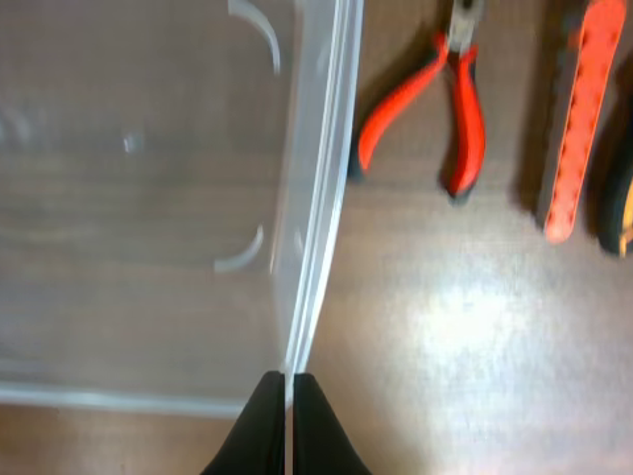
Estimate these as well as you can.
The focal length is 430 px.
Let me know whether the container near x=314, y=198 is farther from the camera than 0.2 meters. Yep.
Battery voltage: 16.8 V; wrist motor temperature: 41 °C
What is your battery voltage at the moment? 16.8 V
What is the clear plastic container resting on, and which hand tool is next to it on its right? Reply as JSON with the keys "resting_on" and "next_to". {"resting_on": "wooden surface", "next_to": "pliers"}
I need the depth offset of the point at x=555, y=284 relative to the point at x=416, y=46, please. 0.066 meters.
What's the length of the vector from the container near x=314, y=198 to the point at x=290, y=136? 0.039 meters.
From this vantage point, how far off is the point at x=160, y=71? 0.218 meters.
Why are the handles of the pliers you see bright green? They aren't green; they're red.
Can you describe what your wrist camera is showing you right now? I'm looking down at a brown wooden surface with a large see-through plastic container taking up the left side. To its right are a pair of red-handled pliers, a long orange-red object, and part of a black and yellow-orange item at the edge. The dark tips of my gripper show at the bottom, and light is reflecting off the surface.
